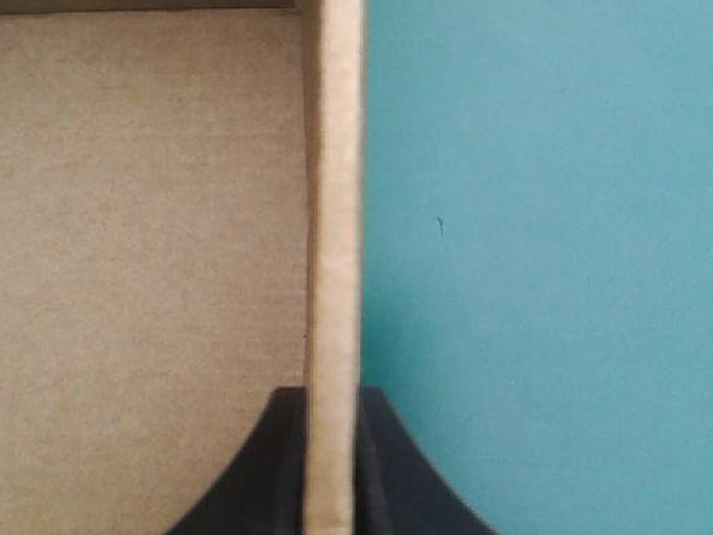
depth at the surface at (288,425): 4 in.
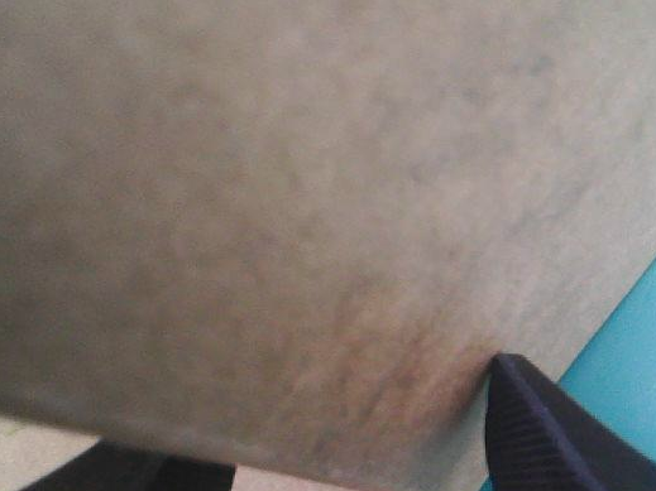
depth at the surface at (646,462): 3 in.
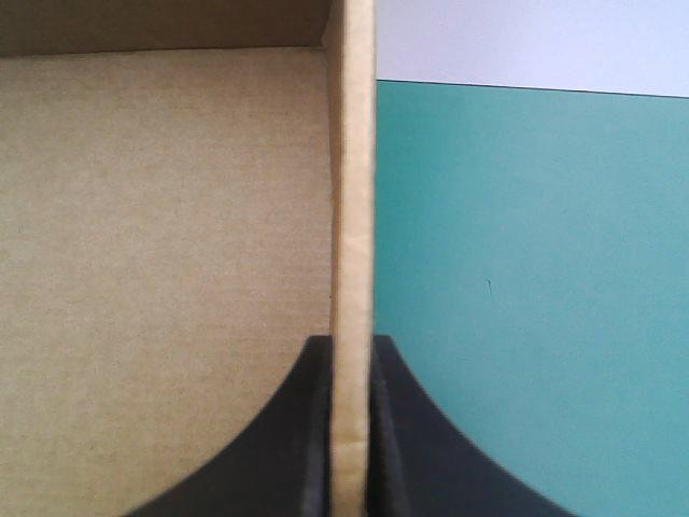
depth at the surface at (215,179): 6 in.
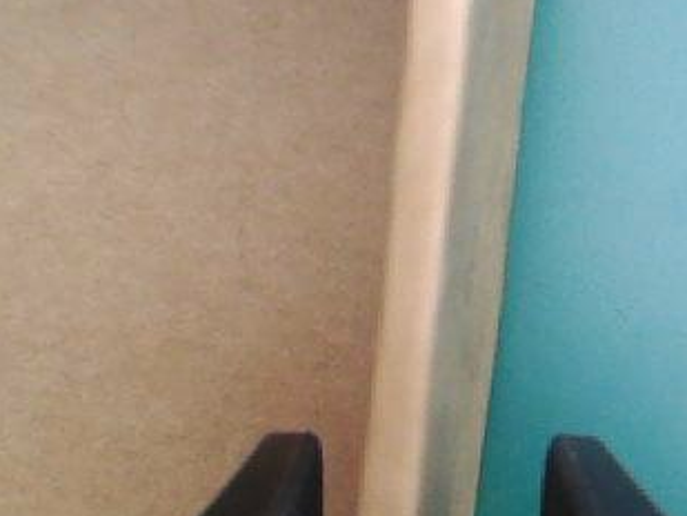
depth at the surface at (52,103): 8 in.
